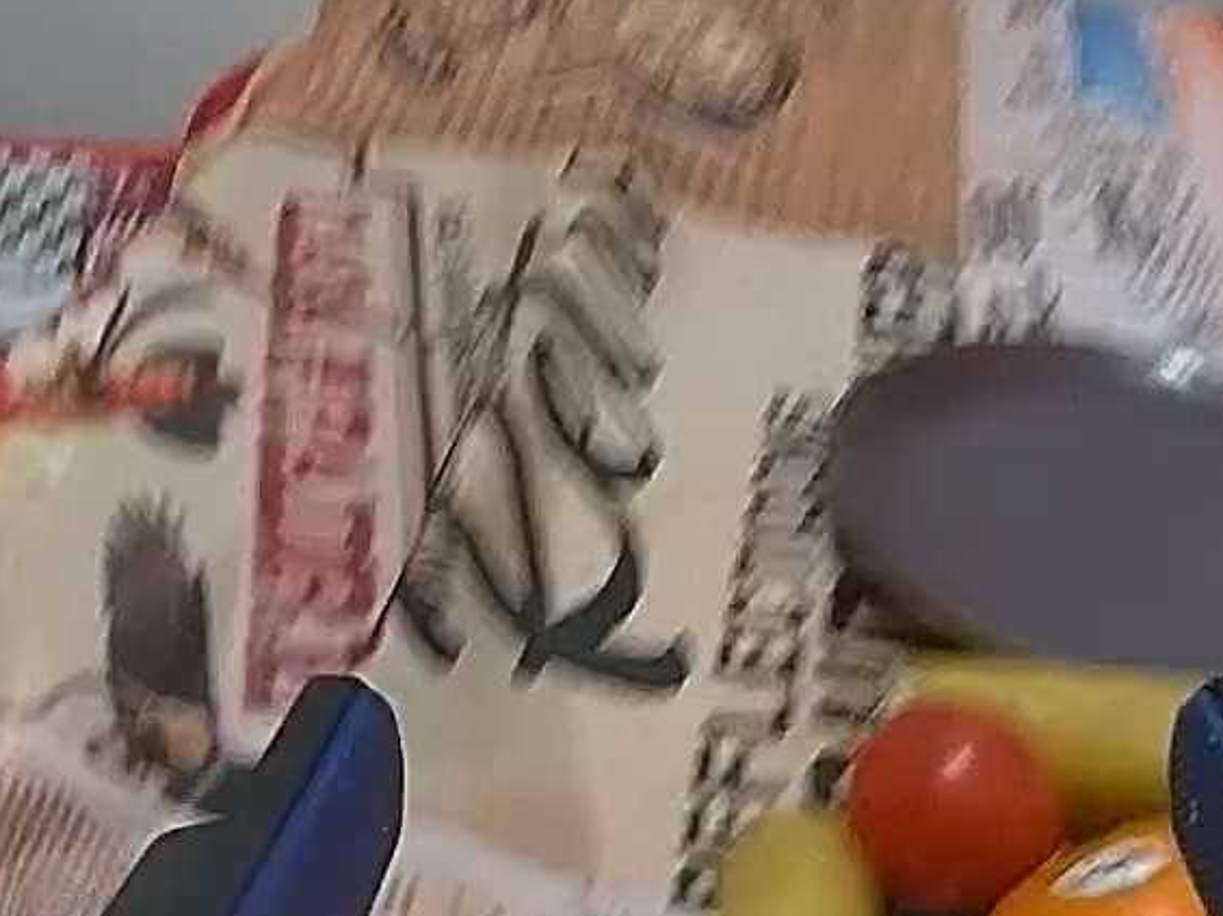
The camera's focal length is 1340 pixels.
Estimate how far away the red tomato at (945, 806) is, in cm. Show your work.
Actual size ≈ 4.4 cm
Edges: (866, 854), (1035, 754)
Apparent size = √((1035 − 866)² + (854 − 754)²) = 196 px
Distance = focal length × actual size / apparent size = 1340 × 4.4 / 196 = 30.1 cm
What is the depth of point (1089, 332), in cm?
53.8
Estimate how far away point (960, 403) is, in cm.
46.3
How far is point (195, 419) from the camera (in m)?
0.388
